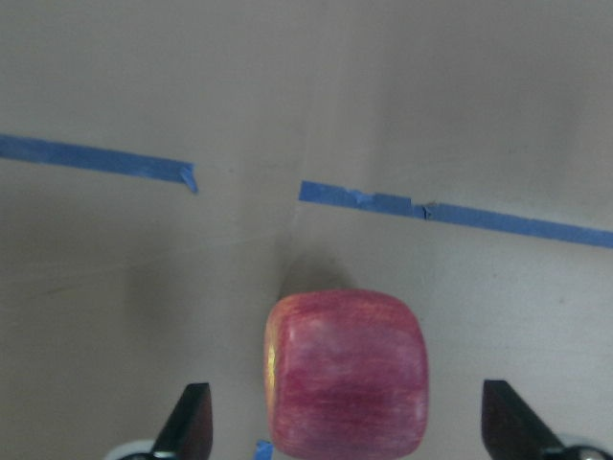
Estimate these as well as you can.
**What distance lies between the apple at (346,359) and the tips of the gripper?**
about 2.7cm

